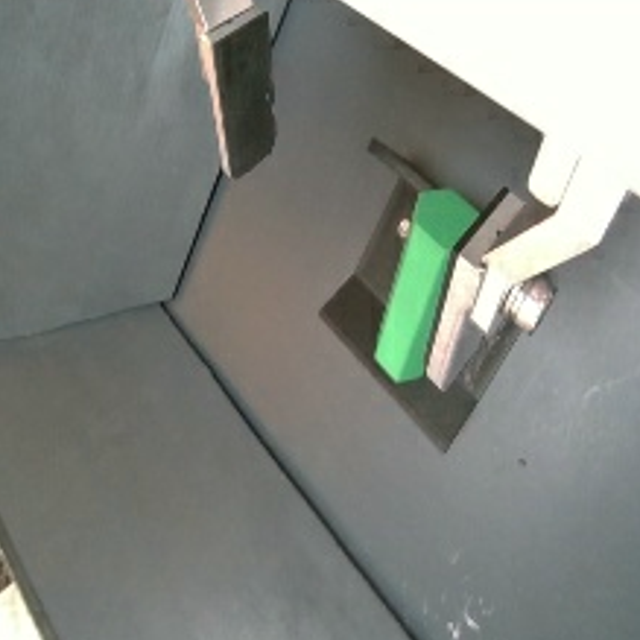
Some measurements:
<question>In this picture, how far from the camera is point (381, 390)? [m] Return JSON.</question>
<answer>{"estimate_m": 0.368}</answer>
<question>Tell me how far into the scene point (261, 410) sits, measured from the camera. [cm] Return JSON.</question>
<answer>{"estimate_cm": 42.8}</answer>
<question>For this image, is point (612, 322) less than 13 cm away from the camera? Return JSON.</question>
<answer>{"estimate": false}</answer>
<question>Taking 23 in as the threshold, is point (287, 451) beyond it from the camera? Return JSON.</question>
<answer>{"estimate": false}</answer>
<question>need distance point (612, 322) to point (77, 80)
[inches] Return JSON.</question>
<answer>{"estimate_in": 17.0}</answer>
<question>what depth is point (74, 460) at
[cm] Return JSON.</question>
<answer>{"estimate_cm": 41.1}</answer>
